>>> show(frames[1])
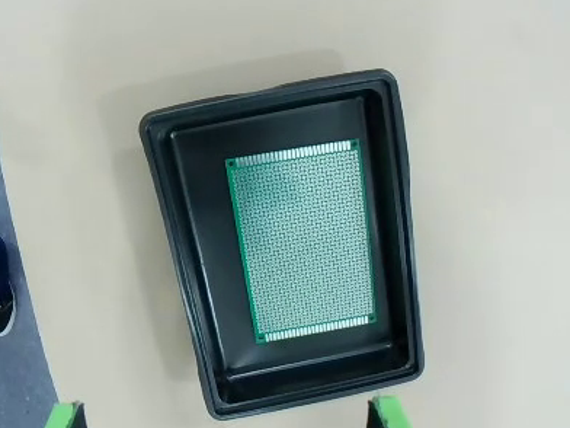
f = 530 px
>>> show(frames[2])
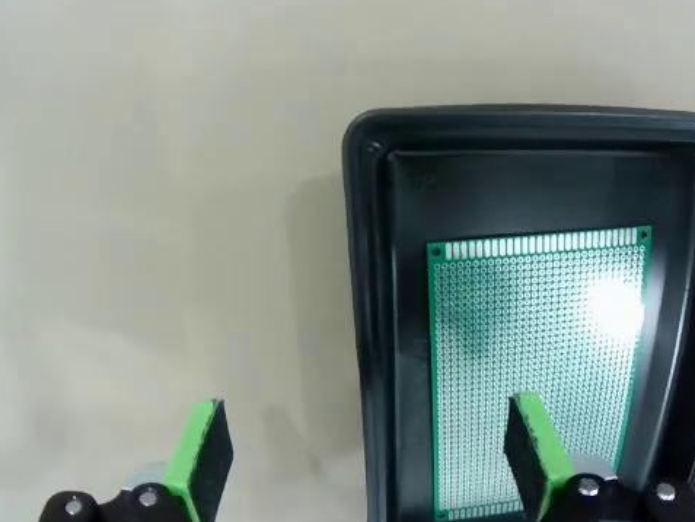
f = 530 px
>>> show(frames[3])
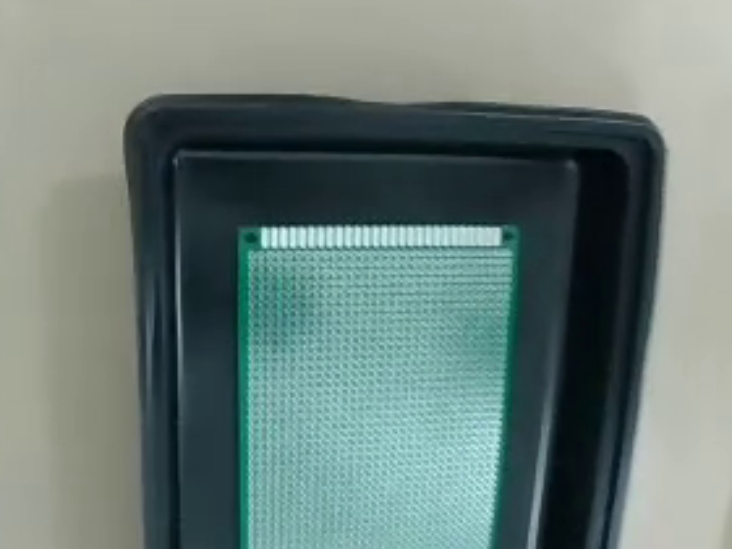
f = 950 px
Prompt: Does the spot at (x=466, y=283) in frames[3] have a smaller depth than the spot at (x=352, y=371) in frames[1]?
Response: Yes

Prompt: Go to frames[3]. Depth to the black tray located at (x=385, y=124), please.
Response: Roughly 0.222 m

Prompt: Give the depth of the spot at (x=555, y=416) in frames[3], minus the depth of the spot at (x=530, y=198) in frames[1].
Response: -0.051 m

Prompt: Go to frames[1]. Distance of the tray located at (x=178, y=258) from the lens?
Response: Roughly 0.276 m

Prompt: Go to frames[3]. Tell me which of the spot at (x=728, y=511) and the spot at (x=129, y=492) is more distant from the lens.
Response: The spot at (x=728, y=511)

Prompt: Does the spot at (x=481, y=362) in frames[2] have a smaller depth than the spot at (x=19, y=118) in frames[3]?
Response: Yes

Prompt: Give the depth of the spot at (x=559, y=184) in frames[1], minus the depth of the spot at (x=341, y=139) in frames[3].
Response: 0.105 m

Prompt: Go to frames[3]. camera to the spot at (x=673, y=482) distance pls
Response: Roughly 0.300 m

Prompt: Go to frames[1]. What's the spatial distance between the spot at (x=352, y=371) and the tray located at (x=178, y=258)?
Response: Roughly 0.135 m

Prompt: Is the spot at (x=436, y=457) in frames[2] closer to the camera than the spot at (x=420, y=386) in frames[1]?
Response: Yes

